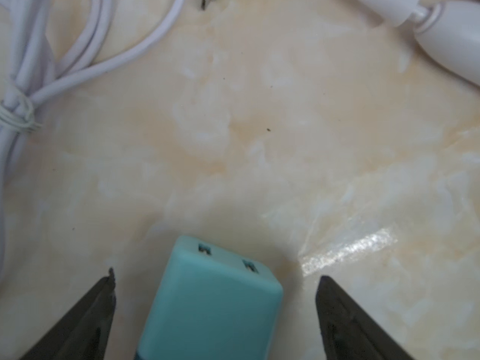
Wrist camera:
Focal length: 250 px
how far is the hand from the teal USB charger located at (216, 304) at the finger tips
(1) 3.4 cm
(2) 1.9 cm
(2) 1.9 cm

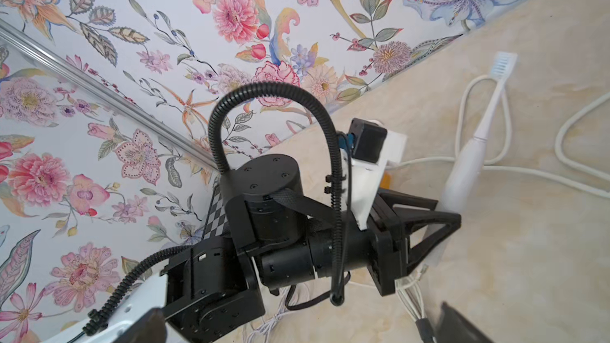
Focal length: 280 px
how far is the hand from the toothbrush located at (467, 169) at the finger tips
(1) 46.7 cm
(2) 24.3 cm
(2) 24.3 cm

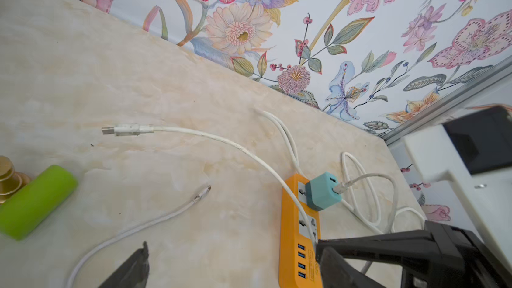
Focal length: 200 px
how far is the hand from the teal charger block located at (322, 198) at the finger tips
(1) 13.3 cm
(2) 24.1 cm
(2) 24.1 cm

